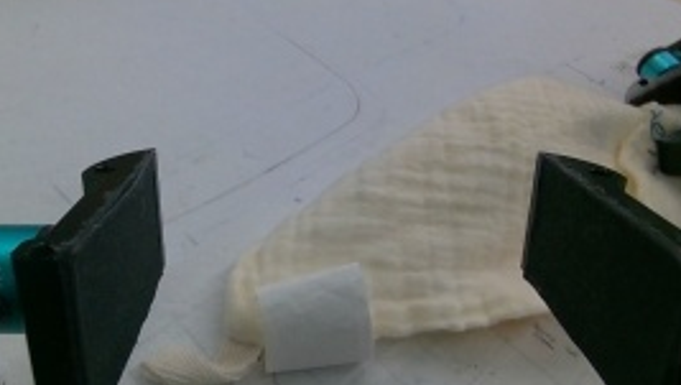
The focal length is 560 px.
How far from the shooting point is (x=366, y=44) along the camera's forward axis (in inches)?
12.01

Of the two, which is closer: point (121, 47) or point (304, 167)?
point (304, 167)

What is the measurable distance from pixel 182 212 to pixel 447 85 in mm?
162

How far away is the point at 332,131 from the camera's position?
24.6cm

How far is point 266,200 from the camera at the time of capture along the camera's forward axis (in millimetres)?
208

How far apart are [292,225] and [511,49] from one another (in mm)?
218

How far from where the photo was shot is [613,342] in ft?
0.270

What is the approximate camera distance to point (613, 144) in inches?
8.78

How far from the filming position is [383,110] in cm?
26.5

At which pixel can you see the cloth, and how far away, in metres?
[465,212], 0.192 metres

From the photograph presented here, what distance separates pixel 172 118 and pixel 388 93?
108 mm

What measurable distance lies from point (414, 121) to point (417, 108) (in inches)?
0.46

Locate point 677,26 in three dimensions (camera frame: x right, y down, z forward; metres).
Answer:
(0.244, -0.122, 0.418)

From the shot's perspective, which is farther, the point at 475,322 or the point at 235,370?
the point at 475,322

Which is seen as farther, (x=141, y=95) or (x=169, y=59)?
(x=169, y=59)

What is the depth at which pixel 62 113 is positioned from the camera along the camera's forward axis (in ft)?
0.707

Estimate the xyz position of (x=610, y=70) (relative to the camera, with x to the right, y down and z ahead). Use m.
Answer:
(0.164, -0.075, 0.348)

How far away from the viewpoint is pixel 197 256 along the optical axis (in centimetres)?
18.3
